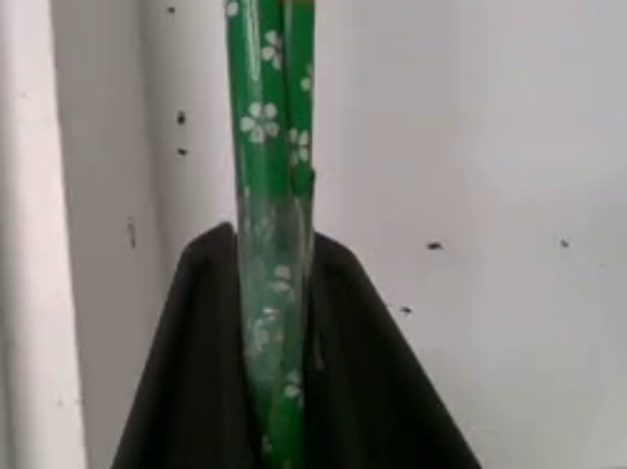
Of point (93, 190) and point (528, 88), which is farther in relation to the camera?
point (528, 88)

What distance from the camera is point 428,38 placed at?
13.50 inches

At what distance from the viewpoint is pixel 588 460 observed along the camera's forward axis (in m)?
0.32

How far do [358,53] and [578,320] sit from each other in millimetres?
136

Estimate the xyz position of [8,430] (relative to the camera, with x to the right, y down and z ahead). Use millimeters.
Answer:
(-70, 45, 178)

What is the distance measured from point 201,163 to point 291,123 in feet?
0.80

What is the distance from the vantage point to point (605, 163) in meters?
0.34

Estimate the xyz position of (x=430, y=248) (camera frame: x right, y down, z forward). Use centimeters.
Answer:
(4.4, 0.6, 33.0)

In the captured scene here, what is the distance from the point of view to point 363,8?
34.4 centimetres

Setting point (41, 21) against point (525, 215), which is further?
point (525, 215)

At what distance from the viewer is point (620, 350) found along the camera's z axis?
1.061 ft

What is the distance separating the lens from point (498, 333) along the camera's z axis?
1.068 feet

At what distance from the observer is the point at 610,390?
12.65 inches

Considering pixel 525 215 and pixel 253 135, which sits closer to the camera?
pixel 253 135

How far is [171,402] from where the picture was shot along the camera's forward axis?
3.68 inches

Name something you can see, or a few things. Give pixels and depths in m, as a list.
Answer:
- chopsticks [273, 103]: 0.091 m

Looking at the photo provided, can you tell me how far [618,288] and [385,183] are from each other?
3.80 inches
